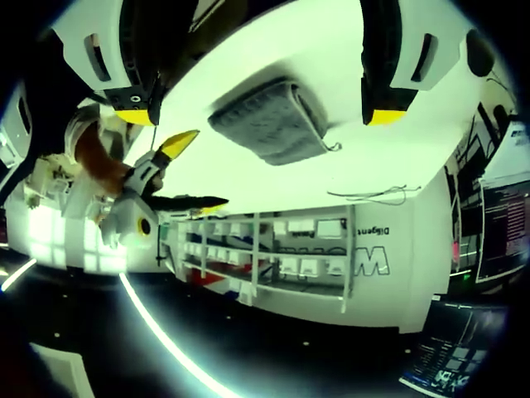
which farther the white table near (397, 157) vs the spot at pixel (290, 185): the spot at pixel (290, 185)
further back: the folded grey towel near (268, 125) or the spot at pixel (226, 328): the spot at pixel (226, 328)
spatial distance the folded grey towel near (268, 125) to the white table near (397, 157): 0.43 metres
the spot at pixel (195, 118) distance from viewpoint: 0.32 metres
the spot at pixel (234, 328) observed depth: 2.52 metres
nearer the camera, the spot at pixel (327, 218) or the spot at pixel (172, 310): the spot at pixel (327, 218)
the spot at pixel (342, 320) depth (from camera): 2.24 metres
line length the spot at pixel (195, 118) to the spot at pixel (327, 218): 2.41 metres
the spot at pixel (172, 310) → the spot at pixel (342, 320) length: 3.41 metres
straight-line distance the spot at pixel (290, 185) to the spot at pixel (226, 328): 3.05 metres
